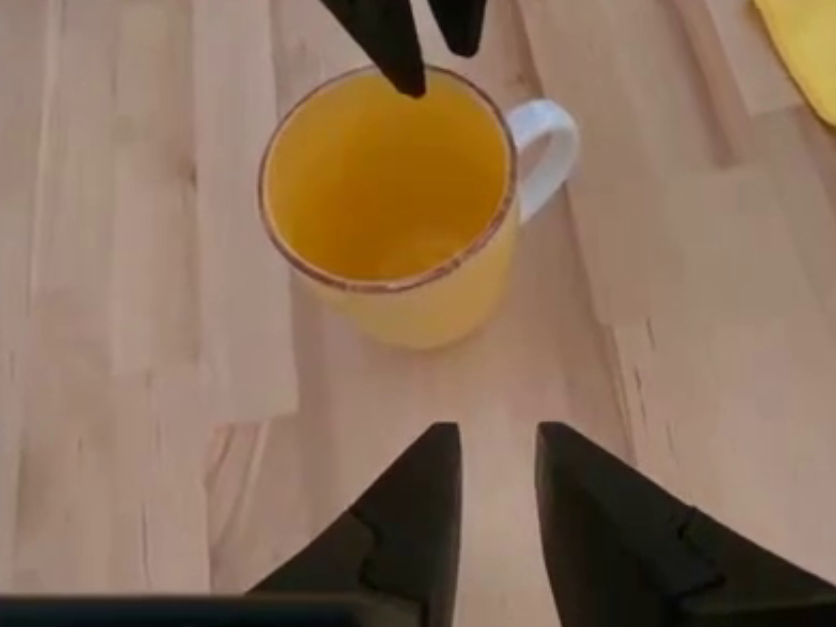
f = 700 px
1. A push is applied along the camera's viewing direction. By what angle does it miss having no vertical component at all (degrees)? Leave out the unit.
67
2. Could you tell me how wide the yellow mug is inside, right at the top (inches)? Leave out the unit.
3.0
